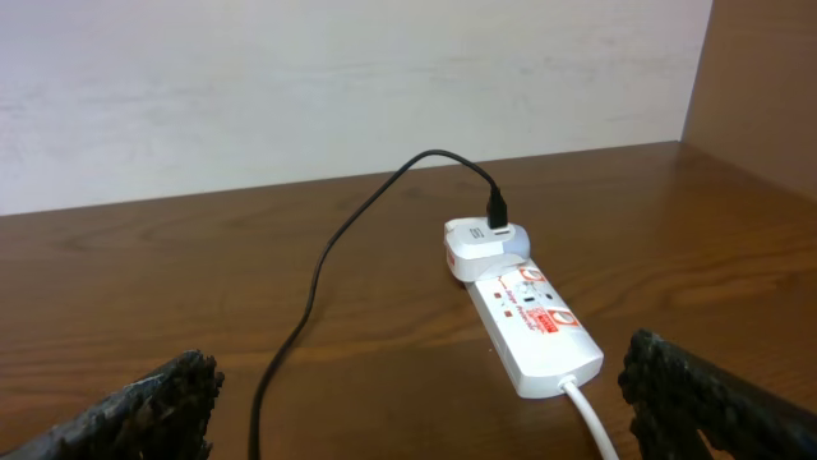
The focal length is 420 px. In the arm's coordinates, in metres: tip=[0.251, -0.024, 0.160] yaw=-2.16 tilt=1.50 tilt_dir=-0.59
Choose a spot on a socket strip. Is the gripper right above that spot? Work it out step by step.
Socket strip: pixel (531, 323)
Where the gripper would land: below the picture
Offset right in the picture ≈ 0.086 m
Offset up in the picture ≈ 0.167 m
Picture right, in the arm's axes = (cos(yaw), sin(yaw)) = (cos(-2.16), sin(-2.16)) = (-0.556, -0.831)
Picture up, in the arm's axes = (-sin(yaw), cos(yaw)) = (0.831, -0.556)
Move = offset right × picture right + offset up × picture up = 0.086 × (-0.556, -0.831) + 0.167 × (0.831, -0.556) = (0.091, -0.164) m
New position = tip + move = (0.251, -0.024) + (0.091, -0.164) = (0.342, -0.188) m
Length of the move = √(0.091² + (-0.164)²) = 0.188 m
Lined up (within 0.02 m)? 0.188 ≥ 0.02, so no
